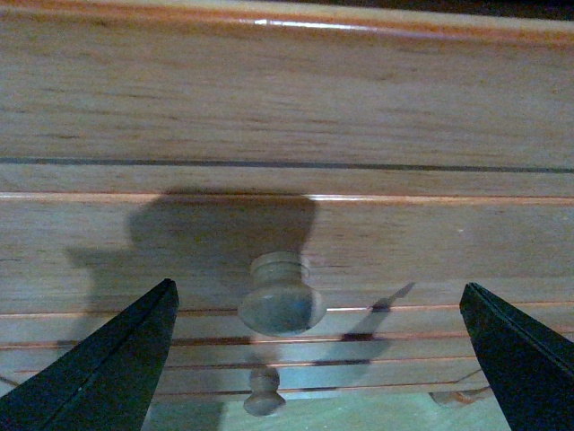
measured depth of the spot at pixel <526, 329> ... 7.9 centimeters
distance between the spot at pixel <256, 147> and the spot at pixel <35, 381> ... 5.7 centimeters
the spot at pixel <219, 219> to the spot at pixel <35, 381> depth separation ... 2.1 centimeters
estimated depth of the spot at pixel <299, 387> ... 23.1 centimeters
the spot at pixel <503, 333> depth value ... 8.4 centimeters
the spot at pixel <101, 154>–the spot at pixel <219, 219> distance ... 2.8 centimeters
measured distance the spot at pixel <526, 329> to the spot at pixel <503, 333> ... 0.6 centimeters
the spot at pixel <101, 154> distance from lens ... 6.8 centimeters
